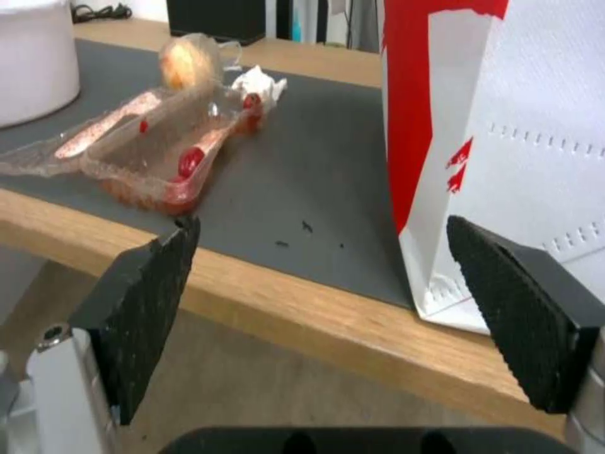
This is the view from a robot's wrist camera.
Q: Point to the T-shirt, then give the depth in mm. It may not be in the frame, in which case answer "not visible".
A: not visible
